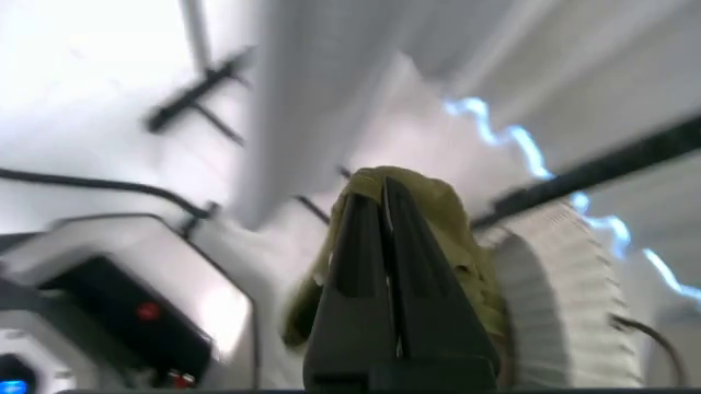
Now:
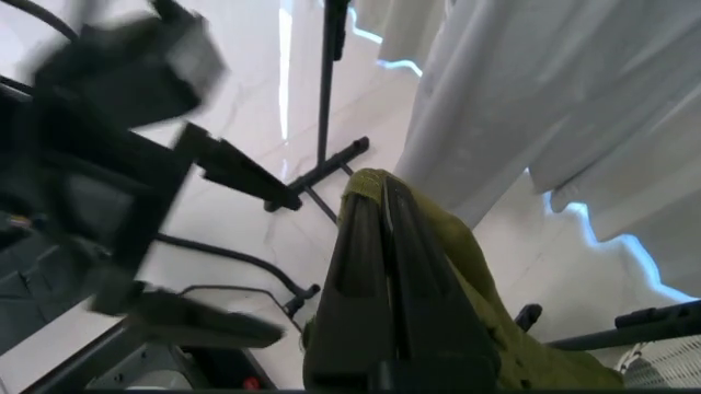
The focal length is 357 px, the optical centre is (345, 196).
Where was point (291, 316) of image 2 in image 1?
[187, 238]
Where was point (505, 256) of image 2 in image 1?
[408, 157]
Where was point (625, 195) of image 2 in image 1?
[515, 87]
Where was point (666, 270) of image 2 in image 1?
[549, 156]
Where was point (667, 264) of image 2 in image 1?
[547, 150]
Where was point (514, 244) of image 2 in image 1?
[416, 144]
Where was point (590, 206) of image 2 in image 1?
[486, 101]
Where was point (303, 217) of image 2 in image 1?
[194, 135]
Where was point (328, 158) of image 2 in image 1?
[215, 66]
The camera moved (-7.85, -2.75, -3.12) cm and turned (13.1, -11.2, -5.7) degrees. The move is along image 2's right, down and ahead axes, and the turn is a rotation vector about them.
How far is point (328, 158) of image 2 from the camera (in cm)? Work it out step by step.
Same point in image 1: (215, 66)
Lens distortion: small
Corrected for the turn = (215, 66) rotated by (-13.1, 11.2, 5.7) degrees = (303, 149)
Parallax in x = 303 - 328 = -25 px
Pixels from centre = 303 - 345 = -42 px
Depth = (focal length * move right - pixels from centre * move ahead) / parallax = (357 * (-7.85) - (-42) * (-3.12)) / (-25) = (-2802.45 - 131.04) / (-25) = -2933.49 / (-25) = 117.3 cm
